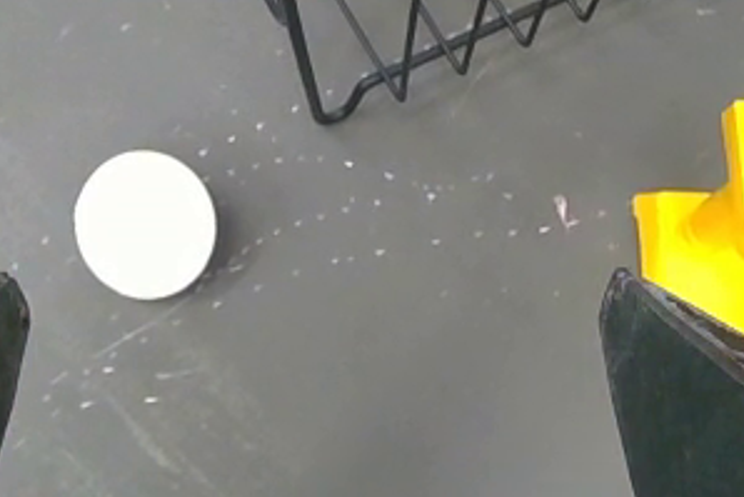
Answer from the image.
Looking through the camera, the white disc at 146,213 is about 34.9 centimetres away.
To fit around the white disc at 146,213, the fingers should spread 5.2 centimetres.
